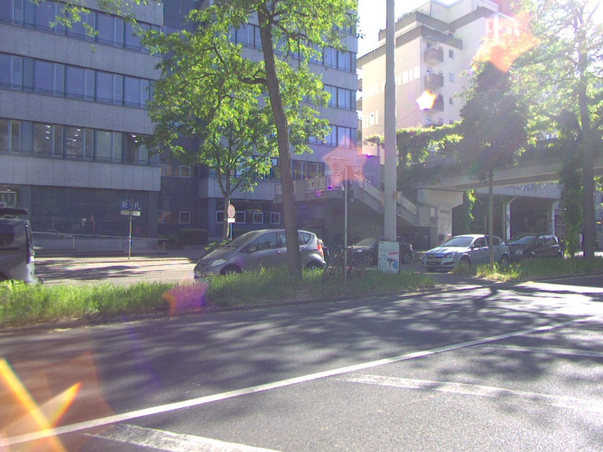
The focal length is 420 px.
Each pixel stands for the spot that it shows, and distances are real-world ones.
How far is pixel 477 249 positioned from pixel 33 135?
2565 centimetres

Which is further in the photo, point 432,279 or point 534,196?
point 534,196

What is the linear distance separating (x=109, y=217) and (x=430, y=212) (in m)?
21.4

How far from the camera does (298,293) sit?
9.16m

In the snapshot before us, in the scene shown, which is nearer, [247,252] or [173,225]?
[247,252]

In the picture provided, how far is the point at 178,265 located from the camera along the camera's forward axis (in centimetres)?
1846

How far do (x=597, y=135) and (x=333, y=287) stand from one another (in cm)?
1829

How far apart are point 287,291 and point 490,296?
4.56 metres

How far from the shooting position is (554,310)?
790 cm

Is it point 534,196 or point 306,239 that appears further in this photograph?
point 534,196

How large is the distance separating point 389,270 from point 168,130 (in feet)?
38.0

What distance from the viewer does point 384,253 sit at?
11.7m

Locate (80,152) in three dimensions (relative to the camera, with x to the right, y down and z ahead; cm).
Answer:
(-1417, -455, 2620)

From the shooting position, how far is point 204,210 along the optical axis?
36.5m

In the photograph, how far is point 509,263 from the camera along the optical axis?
54.7 ft

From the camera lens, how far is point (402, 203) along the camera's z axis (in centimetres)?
2672

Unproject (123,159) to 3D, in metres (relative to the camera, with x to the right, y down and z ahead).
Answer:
(-12.10, -4.38, 27.87)

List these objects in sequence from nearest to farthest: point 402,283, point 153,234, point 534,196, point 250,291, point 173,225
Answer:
point 250,291 < point 402,283 < point 153,234 < point 173,225 < point 534,196

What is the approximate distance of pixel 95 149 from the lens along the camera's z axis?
26872mm

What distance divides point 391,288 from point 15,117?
990 inches

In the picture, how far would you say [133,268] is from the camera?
56.8ft

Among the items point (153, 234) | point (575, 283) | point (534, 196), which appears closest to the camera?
point (575, 283)

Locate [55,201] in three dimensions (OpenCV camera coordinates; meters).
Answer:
(-15.47, -1.46, 25.67)
